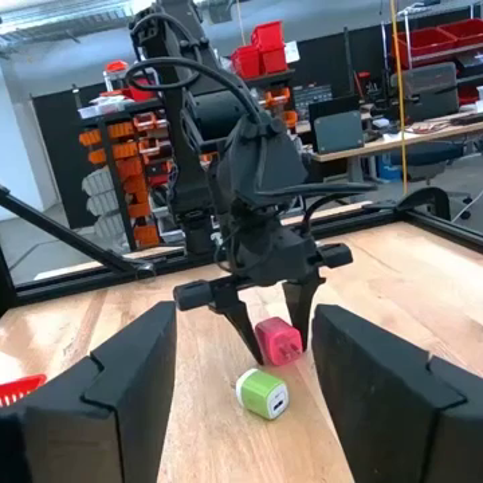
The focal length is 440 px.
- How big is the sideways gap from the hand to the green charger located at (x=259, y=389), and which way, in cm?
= right: 3.7
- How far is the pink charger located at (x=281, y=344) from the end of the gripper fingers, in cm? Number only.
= 32.4
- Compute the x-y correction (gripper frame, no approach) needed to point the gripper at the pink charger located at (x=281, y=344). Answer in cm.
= right: 6.6, down: 17.9
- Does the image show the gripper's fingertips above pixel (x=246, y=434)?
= yes
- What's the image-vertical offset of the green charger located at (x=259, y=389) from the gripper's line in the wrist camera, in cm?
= down: 18.1
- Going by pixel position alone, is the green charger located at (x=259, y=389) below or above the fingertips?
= below
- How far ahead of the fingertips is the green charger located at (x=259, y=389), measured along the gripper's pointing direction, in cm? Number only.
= 19.8
